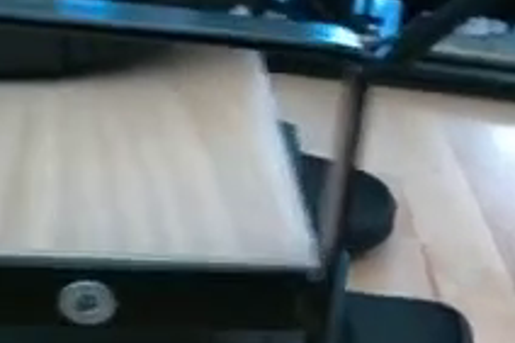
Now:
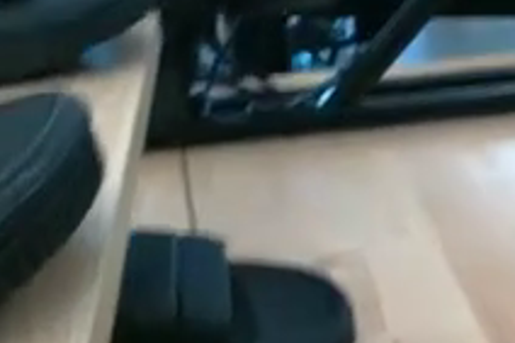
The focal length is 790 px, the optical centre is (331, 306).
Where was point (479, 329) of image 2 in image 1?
[497, 251]
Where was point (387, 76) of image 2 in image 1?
[437, 49]
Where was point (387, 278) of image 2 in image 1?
[421, 200]
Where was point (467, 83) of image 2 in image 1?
[509, 71]
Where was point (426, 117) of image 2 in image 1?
[468, 91]
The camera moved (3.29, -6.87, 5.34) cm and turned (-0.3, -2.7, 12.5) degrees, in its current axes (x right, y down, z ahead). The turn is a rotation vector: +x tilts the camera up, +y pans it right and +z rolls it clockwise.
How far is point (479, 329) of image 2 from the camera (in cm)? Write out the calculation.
In image 1: (497, 251)
Lens distortion: small
Without the rotation = (497, 251) rotated by (0.3, 2.7, -12.5) degrees = (520, 207)
Parallax in y = 207 − 329 = -122 px
Pixels from centre = 207 − 306 = -99 px
Depth = (focal length × move down − pixels from centre × move ahead) ÷ parallax = (790 × (-6.87) − (-99) × 5.34) ÷ (-122) = (-5427.3 − (-528.66)) ÷ (-122) = -4898.64 ÷ (-122) = 40.2 cm
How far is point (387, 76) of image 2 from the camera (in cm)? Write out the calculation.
In image 1: (437, 49)
Lens distortion: small
Without the rotation = (437, 49) rotated by (0.3, 2.7, -12.5) degrees = (416, 22)
Parallax in y = 22 − 76 = -54 px
Pixels from centre = 22 − 306 = -284 px
Depth = (focal length × move down − pixels from centre × move ahead) ÷ parallax = (790 × (-6.87) − (-284) × 5.34) ÷ (-54) = (-5427.3 − (-1516.56)) ÷ (-54) = -3910.74 ÷ (-54) = 72.4 cm
